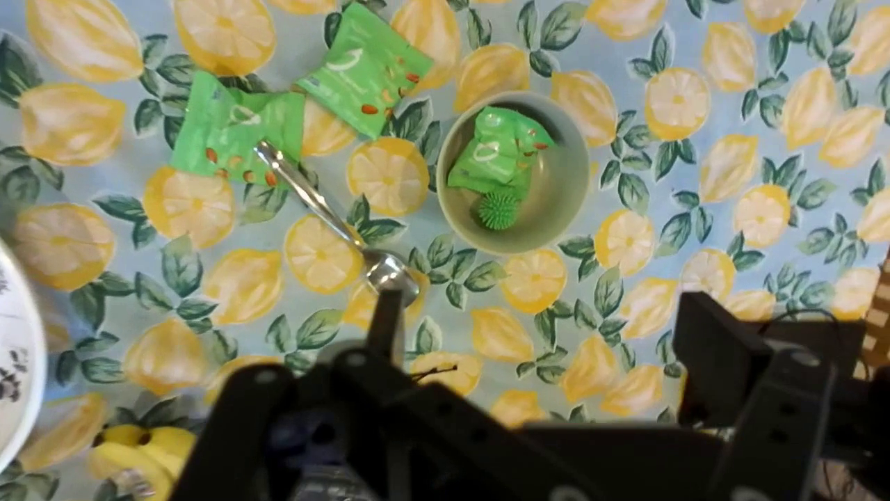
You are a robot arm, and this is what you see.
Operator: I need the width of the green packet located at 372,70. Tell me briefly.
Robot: It's about 7.3 centimetres across.
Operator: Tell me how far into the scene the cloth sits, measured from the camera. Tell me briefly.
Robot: 55.4 centimetres from the camera.
